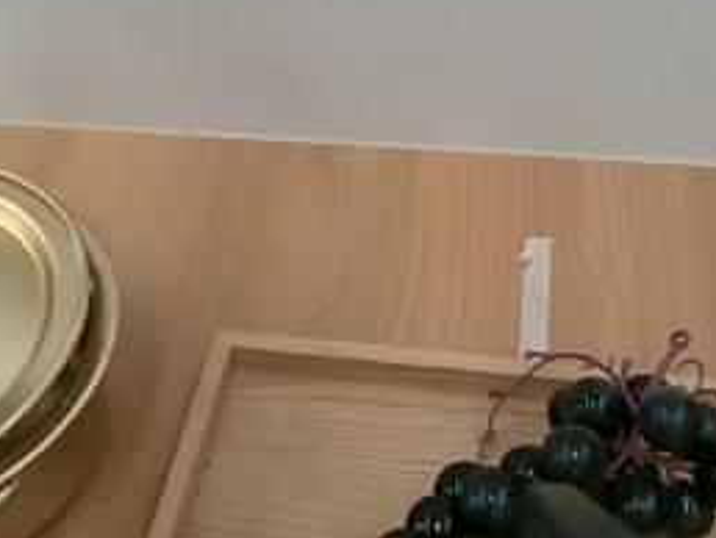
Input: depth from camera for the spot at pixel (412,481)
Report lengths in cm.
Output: 41.1 centimetres
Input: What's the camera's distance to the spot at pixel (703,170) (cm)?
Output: 53.0 centimetres
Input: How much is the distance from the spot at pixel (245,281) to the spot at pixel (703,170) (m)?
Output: 0.231 metres
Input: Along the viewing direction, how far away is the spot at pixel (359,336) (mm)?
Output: 472 millimetres
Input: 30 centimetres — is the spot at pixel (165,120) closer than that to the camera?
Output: no
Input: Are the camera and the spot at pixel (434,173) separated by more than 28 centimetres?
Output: yes
